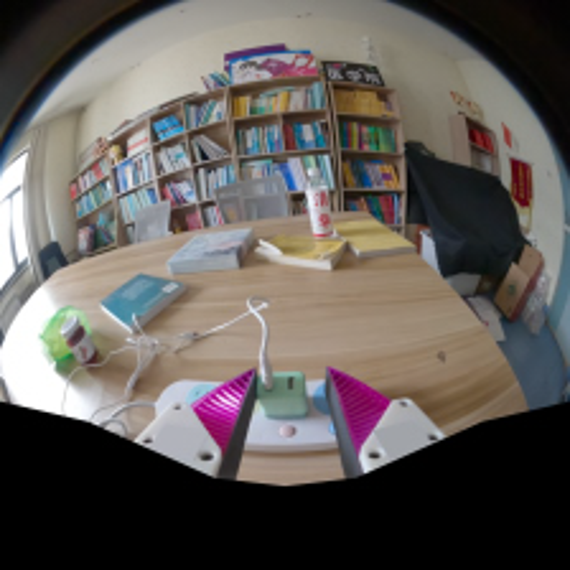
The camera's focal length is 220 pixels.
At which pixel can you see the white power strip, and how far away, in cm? (x=276, y=426), 18 centimeters
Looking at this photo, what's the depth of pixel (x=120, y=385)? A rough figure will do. approx. 25 centimeters
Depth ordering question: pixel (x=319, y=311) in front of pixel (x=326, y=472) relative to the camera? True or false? false
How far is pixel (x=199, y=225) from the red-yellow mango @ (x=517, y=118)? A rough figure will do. No red-yellow mango in view, so I can't say.
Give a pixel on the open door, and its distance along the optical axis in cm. I'd need a view that shows the open door, and this one doesn't.
